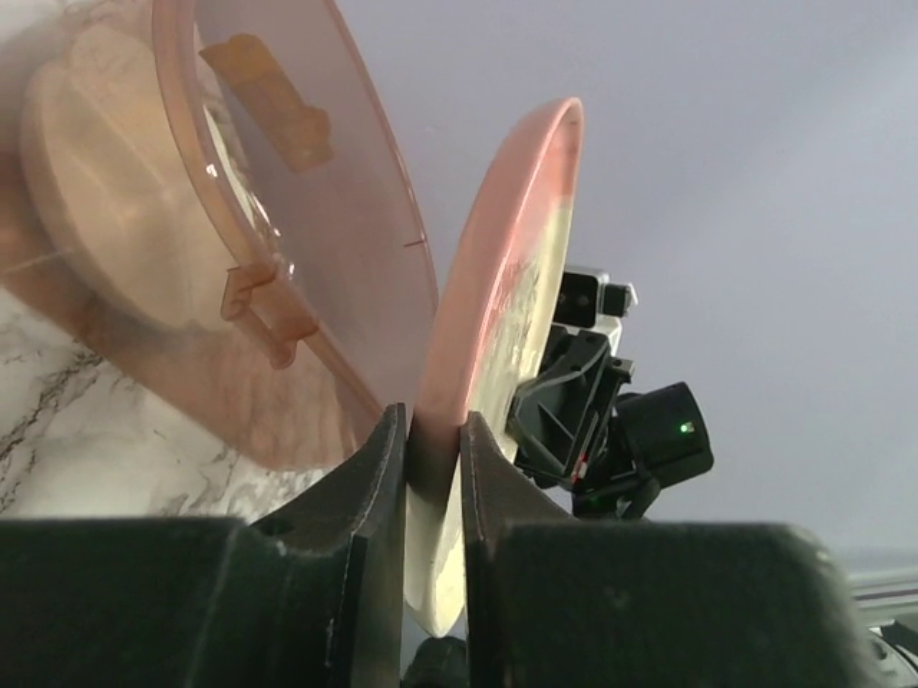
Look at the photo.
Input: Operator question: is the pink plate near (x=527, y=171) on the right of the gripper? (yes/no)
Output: yes
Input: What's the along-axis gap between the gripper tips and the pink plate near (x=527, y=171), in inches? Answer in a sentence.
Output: To be level with the pink plate near (x=527, y=171), the gripper must still advance 2in.
